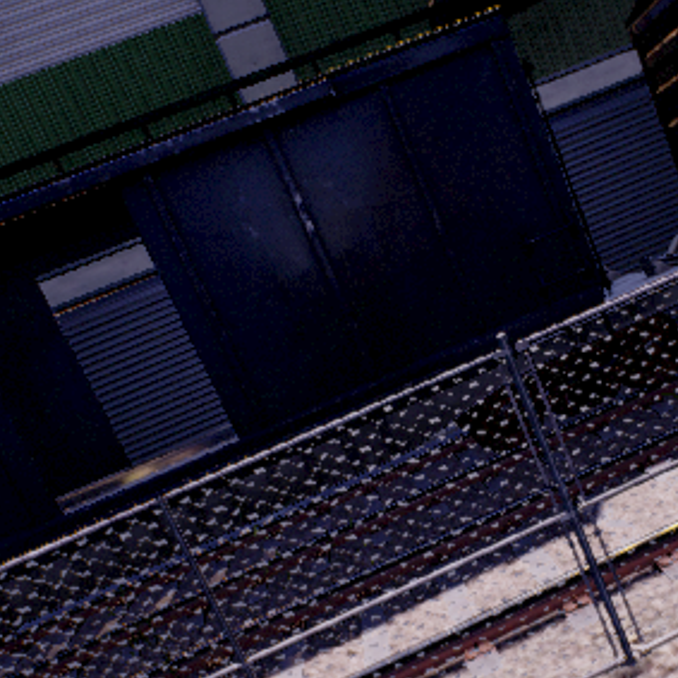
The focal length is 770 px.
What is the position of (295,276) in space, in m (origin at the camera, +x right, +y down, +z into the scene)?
(-0.40, -0.64, 8.75)

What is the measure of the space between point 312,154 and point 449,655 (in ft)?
18.3

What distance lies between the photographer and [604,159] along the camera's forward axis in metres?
14.1

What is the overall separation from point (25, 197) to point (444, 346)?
14.8ft

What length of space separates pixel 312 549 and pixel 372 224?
387cm

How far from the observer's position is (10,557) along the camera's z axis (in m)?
8.78

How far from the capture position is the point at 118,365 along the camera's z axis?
14138 mm

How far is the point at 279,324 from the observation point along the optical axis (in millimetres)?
8757

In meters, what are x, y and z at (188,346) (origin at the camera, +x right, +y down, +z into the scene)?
(-2.50, 0.20, 14.13)

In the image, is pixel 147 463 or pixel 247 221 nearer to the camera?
pixel 247 221

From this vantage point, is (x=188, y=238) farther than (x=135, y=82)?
No

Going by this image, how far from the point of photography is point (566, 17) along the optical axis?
45.2 ft

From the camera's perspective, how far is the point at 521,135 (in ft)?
28.6

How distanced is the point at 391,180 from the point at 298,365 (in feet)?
7.51

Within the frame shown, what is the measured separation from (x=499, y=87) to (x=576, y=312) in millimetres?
2652

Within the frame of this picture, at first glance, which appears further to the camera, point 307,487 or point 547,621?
point 307,487

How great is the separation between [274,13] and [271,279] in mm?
6929

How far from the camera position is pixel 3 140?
13851 millimetres

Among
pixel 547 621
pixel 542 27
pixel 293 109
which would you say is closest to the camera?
pixel 547 621

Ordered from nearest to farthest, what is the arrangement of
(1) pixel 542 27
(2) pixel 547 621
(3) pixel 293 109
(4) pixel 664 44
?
1. (2) pixel 547 621
2. (3) pixel 293 109
3. (4) pixel 664 44
4. (1) pixel 542 27

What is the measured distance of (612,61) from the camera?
45.3ft

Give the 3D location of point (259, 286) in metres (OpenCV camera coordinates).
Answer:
(-0.78, -0.53, 8.75)

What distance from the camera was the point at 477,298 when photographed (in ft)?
28.7
